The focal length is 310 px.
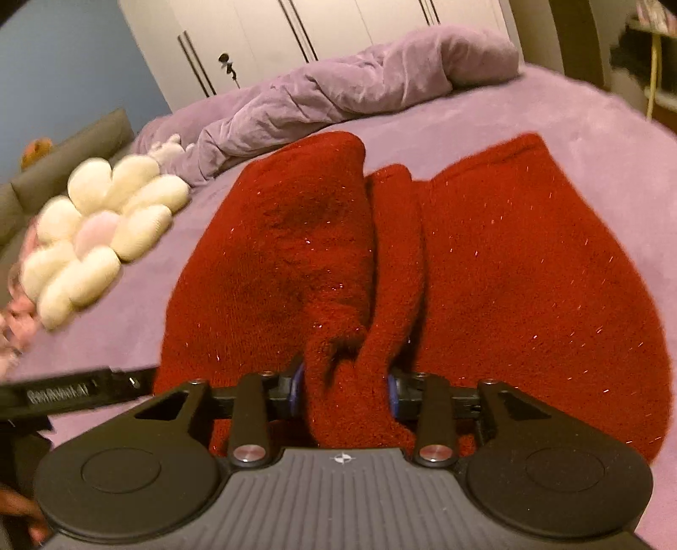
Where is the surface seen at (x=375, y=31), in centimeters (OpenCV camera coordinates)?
(18.3, -150.1, 140.4)

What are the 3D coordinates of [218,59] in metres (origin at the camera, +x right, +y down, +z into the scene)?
(-0.859, -1.553, 1.620)

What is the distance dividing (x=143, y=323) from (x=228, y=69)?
198.9 cm

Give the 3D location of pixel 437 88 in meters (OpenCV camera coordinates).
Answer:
(0.211, -0.448, 0.590)

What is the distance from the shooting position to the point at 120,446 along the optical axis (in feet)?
0.16

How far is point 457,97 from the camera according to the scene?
1.863 feet

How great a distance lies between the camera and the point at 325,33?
4.769ft

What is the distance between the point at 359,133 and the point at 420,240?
1.553 ft

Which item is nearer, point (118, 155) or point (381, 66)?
point (381, 66)

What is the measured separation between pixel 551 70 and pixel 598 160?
359.8 cm

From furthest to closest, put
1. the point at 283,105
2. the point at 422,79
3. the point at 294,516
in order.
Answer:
the point at 283,105 → the point at 422,79 → the point at 294,516

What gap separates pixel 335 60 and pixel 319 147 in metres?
0.71

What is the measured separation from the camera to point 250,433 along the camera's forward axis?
0.06 meters

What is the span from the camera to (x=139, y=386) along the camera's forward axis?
145 mm

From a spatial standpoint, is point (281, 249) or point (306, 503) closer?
point (306, 503)

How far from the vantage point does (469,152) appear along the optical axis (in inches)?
13.93

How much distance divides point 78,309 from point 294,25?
1.91 metres

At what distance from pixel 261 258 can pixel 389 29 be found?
194.3cm

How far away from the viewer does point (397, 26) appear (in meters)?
1.35

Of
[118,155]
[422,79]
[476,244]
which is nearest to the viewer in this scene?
[476,244]

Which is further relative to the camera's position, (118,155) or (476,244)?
(118,155)

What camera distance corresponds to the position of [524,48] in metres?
2.21

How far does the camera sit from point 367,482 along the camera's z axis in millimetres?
50
